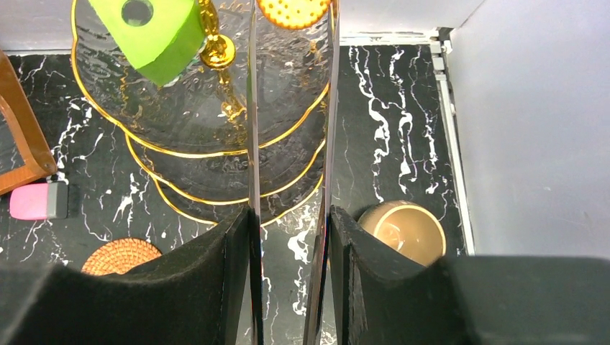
Seen from the camera, point x=514, y=220 lies at a depth of 399 mm.
Measured point to point, point x=403, y=54 and point x=514, y=220 are 285 mm apart.
The straight-line distance between point x=377, y=128 and point x=167, y=195 is 304 mm.
From where the picture was taken, point x=403, y=54 is about 482 mm away.
